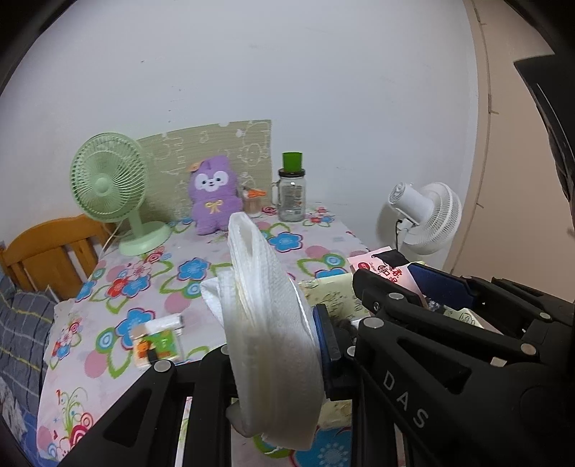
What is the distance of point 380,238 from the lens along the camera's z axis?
93.4 centimetres

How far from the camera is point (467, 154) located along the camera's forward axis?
80.7 cm

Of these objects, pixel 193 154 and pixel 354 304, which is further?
pixel 193 154

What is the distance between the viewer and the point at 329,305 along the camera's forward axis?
27.2 cm

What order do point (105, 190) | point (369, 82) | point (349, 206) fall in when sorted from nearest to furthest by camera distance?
1. point (105, 190)
2. point (369, 82)
3. point (349, 206)

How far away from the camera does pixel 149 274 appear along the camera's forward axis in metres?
0.416

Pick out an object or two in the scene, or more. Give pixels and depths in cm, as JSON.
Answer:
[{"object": "tablecloth", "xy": [179, 272], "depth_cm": 42.4}, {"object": "green desk fan", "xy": [112, 191], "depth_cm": 35.1}, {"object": "wipes pack", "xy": [388, 269], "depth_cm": 14.1}, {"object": "purple plush toy", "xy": [214, 195], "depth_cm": 53.8}, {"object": "small snack packet", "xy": [157, 345], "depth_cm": 24.8}, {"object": "folded white face mask", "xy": [269, 323], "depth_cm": 7.3}]

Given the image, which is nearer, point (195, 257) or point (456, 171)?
point (195, 257)

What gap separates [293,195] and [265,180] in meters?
0.156

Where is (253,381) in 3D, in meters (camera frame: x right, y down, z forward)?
(-0.012, 0.043, 0.063)

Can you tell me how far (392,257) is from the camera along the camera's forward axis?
14.9 centimetres

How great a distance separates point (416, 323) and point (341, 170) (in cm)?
73.5

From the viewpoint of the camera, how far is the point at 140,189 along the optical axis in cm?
40.2

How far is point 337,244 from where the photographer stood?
0.514 m

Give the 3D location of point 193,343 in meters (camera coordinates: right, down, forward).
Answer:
(-0.143, 0.136, 0.284)

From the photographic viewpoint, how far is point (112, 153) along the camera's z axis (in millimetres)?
315

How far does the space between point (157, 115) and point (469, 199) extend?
1423 mm

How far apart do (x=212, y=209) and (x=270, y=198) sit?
0.229 meters
